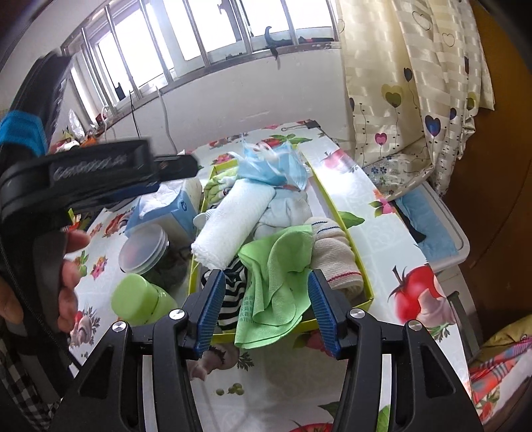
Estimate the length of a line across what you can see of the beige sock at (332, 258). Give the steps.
True size ≈ 3.4 cm
Edge pixels: (310, 267), (352, 250)
Size in the image = √((352 − 310)² + (267 − 250)²) = 45 px
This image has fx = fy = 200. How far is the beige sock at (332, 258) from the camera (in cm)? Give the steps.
Distance = focal length × true size / size in the image = 200 × 3.4 / 45 = 15.1 cm
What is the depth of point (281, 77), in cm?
50.4
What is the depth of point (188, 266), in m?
0.237
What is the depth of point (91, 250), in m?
0.332
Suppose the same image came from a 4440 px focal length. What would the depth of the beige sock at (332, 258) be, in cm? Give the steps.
Distance = focal length × true size / size in the image = 4440 × 3.4 / 45 = 335.5 cm
